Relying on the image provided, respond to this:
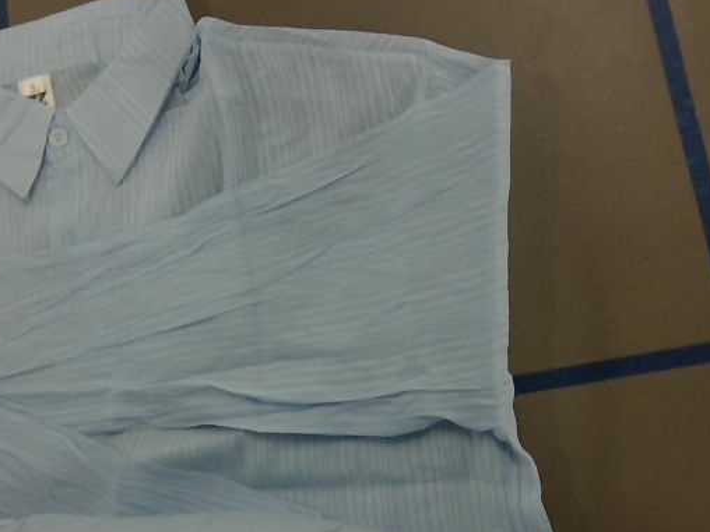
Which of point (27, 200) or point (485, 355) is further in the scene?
point (27, 200)

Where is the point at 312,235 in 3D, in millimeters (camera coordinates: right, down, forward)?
(-24, -18, 370)

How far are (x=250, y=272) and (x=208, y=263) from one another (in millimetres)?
28

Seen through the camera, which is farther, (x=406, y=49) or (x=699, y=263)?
(x=406, y=49)

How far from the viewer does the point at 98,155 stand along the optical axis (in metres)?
0.412

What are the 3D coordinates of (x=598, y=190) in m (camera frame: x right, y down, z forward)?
(0.128, -0.039, 0.338)

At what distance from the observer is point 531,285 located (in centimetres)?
34.0

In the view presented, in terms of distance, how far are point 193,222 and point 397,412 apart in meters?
0.166

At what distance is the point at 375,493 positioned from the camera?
13.55 inches

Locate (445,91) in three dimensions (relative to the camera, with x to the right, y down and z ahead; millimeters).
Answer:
(50, -97, 361)

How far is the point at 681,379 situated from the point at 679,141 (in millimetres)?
121

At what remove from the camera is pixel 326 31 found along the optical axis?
1.268 ft

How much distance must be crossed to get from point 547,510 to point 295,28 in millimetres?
306

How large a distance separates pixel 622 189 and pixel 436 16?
0.143 metres

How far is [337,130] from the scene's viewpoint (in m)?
0.375

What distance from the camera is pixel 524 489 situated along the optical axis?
32.1cm

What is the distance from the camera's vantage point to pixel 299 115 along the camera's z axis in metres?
0.384

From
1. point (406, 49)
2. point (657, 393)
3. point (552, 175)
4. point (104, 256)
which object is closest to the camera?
point (657, 393)

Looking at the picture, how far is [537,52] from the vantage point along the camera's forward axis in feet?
1.164

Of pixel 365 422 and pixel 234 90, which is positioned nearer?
pixel 365 422

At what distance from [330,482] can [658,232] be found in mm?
217

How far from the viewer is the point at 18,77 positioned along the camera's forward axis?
43.3 centimetres

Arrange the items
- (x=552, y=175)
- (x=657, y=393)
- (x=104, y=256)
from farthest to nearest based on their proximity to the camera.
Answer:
1. (x=104, y=256)
2. (x=552, y=175)
3. (x=657, y=393)
